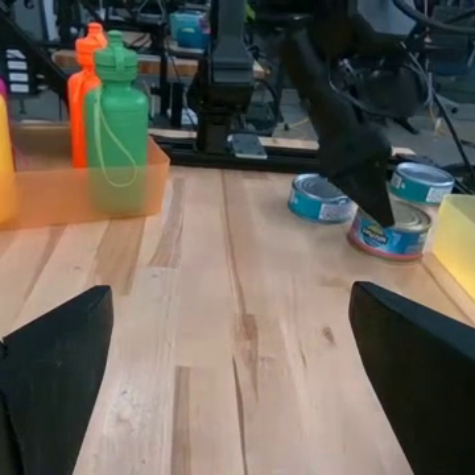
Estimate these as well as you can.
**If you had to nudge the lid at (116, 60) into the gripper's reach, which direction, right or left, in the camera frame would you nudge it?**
Right.

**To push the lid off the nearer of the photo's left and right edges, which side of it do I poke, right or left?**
Right.

